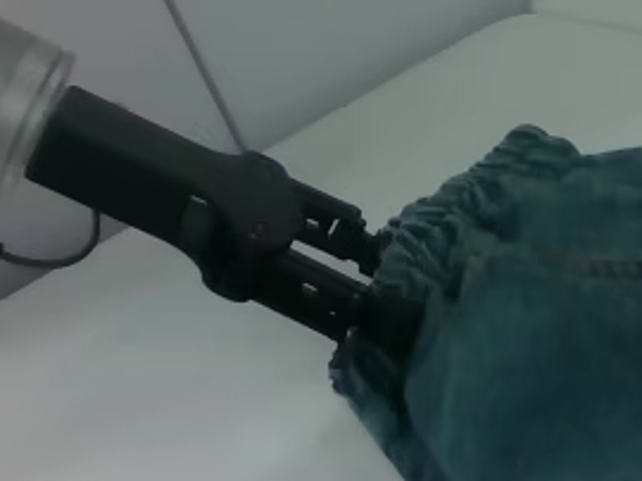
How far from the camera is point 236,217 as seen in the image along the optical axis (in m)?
0.497

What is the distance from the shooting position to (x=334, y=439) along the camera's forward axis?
54.9 centimetres

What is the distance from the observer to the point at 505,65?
2.739 ft

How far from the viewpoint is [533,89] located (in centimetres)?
78.1

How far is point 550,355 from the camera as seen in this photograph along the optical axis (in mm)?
482

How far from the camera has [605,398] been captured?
468mm

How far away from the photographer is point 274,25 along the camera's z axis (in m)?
0.857

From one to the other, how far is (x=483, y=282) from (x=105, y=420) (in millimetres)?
220

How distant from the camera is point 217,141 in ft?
2.846

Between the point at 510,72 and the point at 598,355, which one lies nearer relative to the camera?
the point at 598,355

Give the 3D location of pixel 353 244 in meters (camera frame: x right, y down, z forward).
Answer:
(0.012, 0.001, 0.533)

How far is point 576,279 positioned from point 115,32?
0.407 meters

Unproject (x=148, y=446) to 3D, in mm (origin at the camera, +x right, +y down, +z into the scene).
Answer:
(-71, 85, 611)

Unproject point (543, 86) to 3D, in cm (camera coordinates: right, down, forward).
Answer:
(12.1, -8.4, 77.8)

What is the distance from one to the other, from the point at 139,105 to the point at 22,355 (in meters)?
0.168

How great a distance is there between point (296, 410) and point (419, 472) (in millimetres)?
104

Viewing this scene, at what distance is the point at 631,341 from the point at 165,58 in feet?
1.423

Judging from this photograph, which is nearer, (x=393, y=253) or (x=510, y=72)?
(x=393, y=253)

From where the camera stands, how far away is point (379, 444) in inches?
20.39

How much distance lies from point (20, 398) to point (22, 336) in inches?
2.98
